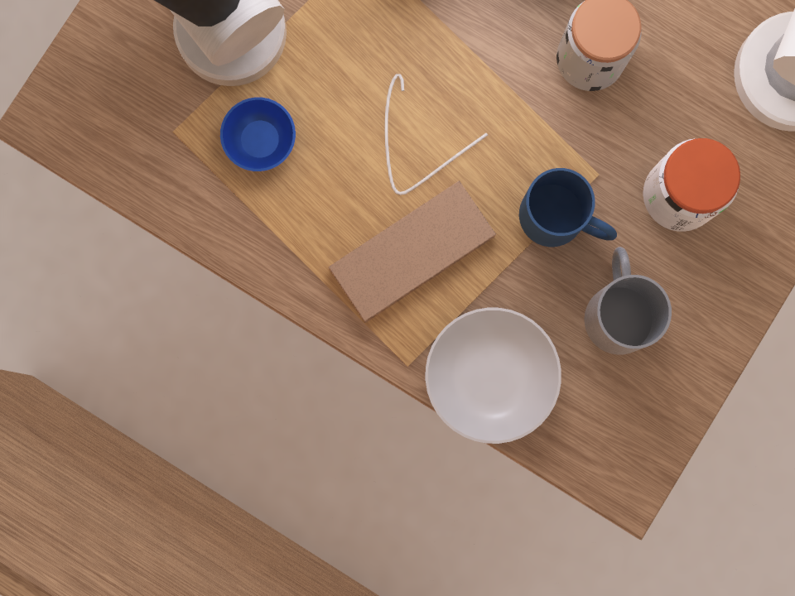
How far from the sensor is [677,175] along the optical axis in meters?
1.554

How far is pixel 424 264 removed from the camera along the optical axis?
5.398 ft

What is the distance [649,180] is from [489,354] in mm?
267

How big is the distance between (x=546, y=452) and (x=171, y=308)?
107.4cm

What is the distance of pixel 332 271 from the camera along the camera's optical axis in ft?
5.394

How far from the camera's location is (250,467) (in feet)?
8.275

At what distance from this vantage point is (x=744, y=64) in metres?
1.660

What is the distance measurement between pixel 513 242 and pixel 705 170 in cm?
24.0

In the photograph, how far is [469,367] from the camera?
1655 mm

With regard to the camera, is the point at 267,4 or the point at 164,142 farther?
the point at 164,142

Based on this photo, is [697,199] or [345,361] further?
[345,361]

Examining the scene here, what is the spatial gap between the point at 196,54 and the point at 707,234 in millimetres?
620

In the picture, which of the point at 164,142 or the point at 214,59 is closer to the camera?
the point at 214,59

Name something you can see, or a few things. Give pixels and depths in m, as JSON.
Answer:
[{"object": "jar", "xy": [691, 185], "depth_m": 1.553}]

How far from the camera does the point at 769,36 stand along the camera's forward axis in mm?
1664

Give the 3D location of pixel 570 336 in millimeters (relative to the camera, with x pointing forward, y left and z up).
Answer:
(1663, -197, -44)

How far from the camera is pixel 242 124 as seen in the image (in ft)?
5.497

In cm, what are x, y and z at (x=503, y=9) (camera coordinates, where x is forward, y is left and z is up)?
(170.1, -12.4, 33.7)
